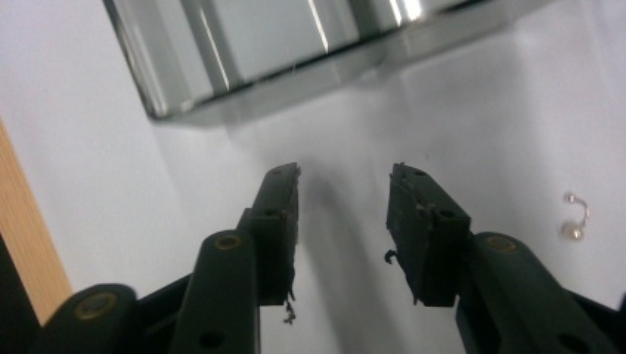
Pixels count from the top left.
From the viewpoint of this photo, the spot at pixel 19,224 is five inches away.
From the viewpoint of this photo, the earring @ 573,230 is five inches away.
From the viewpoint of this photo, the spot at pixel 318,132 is five inches away.
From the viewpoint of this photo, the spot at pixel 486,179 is five inches away.
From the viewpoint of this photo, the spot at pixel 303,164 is five inches away.
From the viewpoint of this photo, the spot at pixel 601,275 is five inches away.
